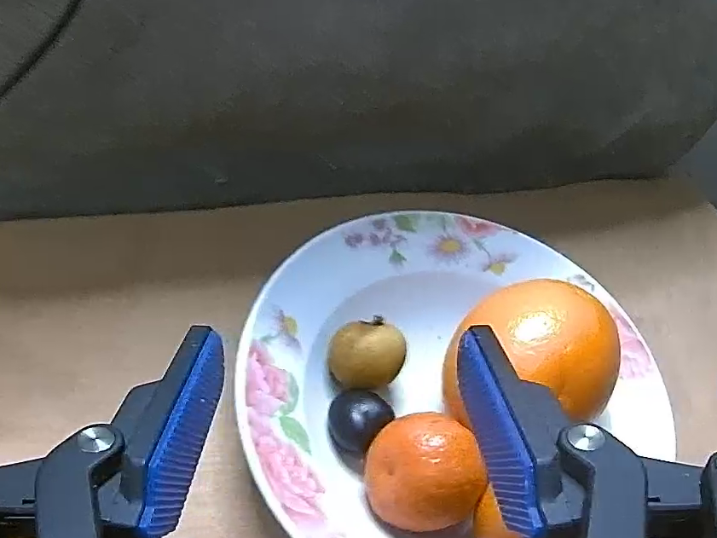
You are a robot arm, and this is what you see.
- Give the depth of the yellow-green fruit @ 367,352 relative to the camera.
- 18.0 cm
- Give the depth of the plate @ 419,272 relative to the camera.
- 22.9 cm
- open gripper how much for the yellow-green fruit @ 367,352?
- 2.8 cm
